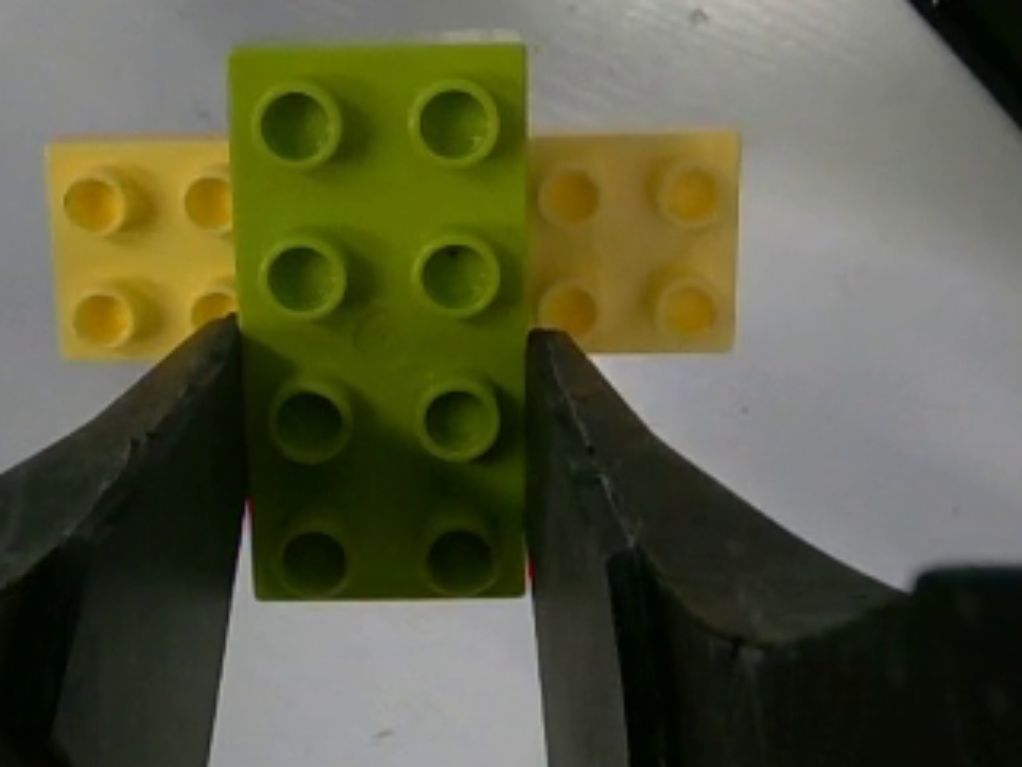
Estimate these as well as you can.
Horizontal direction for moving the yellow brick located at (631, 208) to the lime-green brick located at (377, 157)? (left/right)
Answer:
Left
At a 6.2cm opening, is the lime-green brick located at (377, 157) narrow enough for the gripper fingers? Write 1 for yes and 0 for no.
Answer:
1
